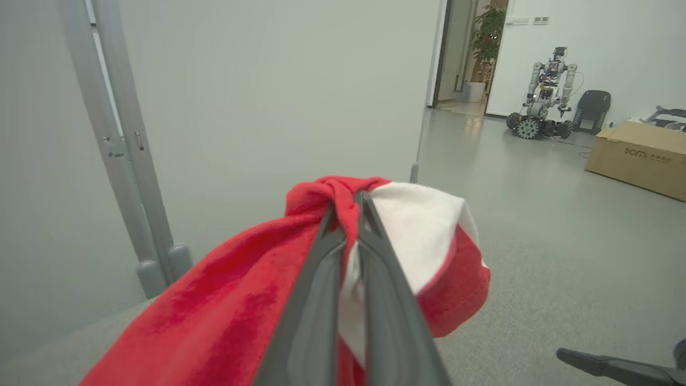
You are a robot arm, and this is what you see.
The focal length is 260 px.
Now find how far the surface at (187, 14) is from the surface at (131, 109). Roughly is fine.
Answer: Roughly 20 cm
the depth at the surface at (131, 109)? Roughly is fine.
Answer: Roughly 45 cm
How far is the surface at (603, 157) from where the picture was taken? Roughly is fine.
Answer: Roughly 184 cm
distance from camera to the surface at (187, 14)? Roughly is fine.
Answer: Roughly 46 cm
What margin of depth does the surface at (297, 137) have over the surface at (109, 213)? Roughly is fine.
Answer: Roughly 24 cm
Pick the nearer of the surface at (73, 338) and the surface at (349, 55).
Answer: The surface at (73, 338)
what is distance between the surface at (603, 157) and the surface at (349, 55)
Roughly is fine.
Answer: Roughly 220 cm
